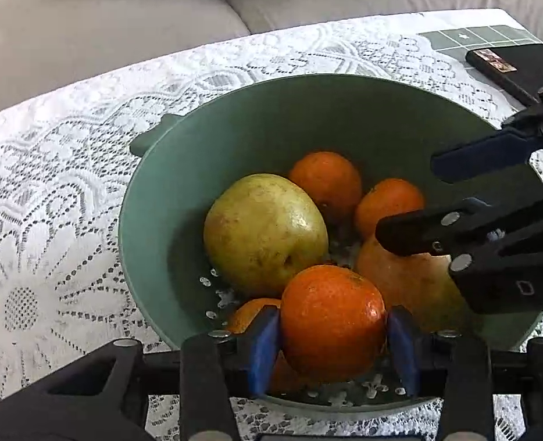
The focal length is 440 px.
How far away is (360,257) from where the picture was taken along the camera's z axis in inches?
8.09

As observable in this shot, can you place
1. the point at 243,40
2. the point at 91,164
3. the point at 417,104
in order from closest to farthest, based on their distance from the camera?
the point at 417,104 < the point at 91,164 < the point at 243,40

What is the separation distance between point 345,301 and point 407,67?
0.353 metres

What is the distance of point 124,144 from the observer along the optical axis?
349 mm

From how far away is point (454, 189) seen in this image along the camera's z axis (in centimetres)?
23.0

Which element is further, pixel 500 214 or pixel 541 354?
pixel 500 214

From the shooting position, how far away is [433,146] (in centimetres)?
23.8

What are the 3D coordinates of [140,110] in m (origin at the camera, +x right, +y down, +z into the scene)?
(-0.124, -0.101, 0.383)

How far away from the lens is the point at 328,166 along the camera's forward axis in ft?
0.810

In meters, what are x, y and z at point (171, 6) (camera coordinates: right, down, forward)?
(-0.155, -0.308, 0.569)

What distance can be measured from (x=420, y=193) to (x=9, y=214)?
30.3cm

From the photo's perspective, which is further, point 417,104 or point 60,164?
point 60,164

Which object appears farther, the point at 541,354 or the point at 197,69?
the point at 197,69

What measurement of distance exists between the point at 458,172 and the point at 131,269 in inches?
5.91

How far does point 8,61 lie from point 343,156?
510 millimetres

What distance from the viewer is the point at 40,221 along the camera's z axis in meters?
0.295

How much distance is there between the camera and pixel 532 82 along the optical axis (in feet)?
1.230

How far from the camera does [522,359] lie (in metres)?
0.084

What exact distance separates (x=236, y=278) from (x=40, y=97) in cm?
36.0

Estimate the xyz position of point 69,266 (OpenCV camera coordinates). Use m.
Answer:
(-0.135, 0.031, 0.266)

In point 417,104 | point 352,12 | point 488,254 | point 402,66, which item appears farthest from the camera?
point 352,12

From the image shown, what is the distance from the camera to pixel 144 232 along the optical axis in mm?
192

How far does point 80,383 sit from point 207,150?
0.170 metres
